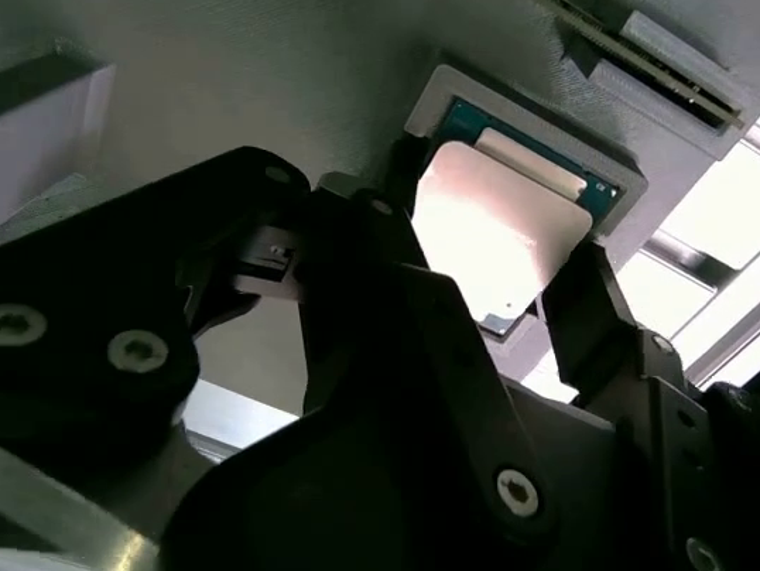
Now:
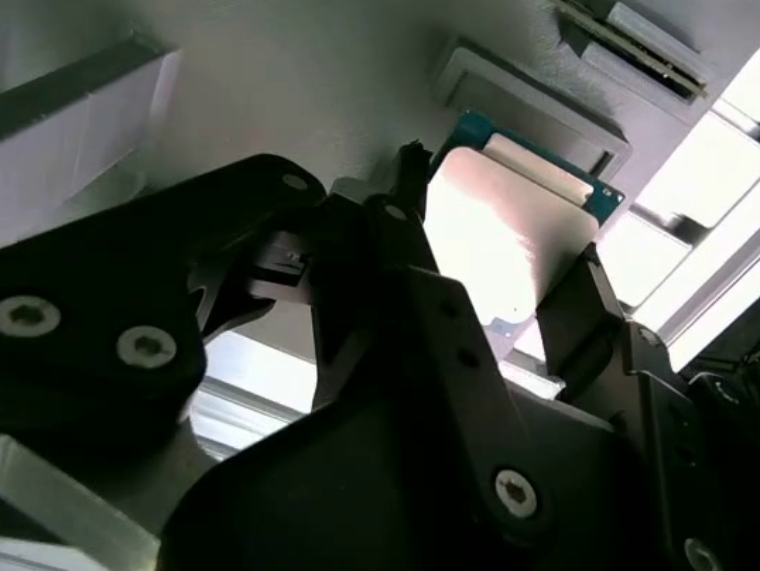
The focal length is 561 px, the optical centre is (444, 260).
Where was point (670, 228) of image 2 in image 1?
[690, 267]
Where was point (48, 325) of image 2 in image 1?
on the gripper
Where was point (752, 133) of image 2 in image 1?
out of view
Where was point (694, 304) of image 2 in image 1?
[714, 351]
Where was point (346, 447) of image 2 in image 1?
on the gripper
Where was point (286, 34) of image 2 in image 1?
[235, 48]
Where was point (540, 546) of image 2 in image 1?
on the gripper
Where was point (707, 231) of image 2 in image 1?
[734, 273]
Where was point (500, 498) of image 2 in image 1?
on the gripper
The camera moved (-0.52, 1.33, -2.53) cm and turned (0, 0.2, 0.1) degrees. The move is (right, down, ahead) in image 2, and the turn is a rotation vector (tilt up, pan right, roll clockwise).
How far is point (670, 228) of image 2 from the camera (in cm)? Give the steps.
Match in image 1: (690, 267)
Lens distortion: small
Corrected for the turn = (690, 267) rotated by (0, -0.2, -0.1) degrees = (688, 267)
Disparity in y = 267 - 228 = 39 px
Pixels from centre = 267 - 260 = 7 px
Depth = (focal length * move down - pixels from centre * move ahead) / disparity = (561 * 1.33 - 7 * (-2.53)) / 39 = (746.13 - (-17.71)) / 39 = 763.84 / 39 = 19.6 cm
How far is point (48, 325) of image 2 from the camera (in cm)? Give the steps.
Match in image 1: it moves with the camera, so can't triangulate
Depth by eye ~ 6.2 cm
